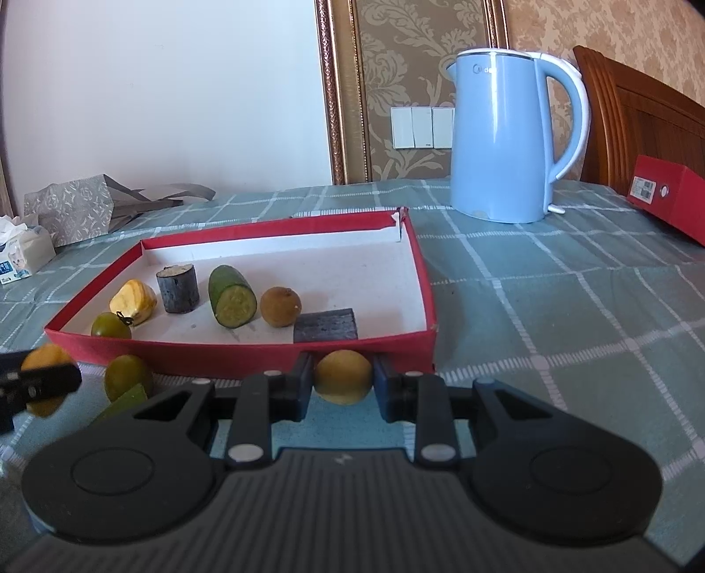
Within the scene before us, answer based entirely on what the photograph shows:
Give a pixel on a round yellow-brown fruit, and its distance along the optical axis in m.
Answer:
(343, 375), 0.130 m

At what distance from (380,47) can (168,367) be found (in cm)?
67.9

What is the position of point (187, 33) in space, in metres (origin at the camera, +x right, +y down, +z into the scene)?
(-0.395, -0.629, 0.597)

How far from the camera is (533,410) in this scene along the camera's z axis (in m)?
0.07

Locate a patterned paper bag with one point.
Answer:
(74, 210)

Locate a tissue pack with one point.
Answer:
[24,255]

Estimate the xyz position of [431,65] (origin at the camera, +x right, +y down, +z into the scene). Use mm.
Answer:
(190, -452, 570)

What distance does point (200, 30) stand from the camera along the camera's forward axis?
0.60m

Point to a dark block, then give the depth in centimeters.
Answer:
(324, 325), 18.2 centimeters

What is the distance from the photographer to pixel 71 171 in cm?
75.5

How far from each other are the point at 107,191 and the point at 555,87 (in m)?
1.03

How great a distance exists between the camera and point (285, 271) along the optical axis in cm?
31.2

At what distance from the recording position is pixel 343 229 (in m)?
0.34

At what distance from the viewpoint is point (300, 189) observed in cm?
62.3

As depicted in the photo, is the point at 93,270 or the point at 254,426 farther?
the point at 93,270

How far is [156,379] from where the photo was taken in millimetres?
194

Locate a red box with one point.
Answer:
[669,198]

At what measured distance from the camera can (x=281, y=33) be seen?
0.61 meters

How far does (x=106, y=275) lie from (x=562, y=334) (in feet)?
1.42

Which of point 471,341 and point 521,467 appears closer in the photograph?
point 521,467

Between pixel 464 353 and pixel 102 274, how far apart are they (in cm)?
35.4

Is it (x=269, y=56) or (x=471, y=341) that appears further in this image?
(x=269, y=56)

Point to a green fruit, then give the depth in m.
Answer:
(110, 325), 0.204 m
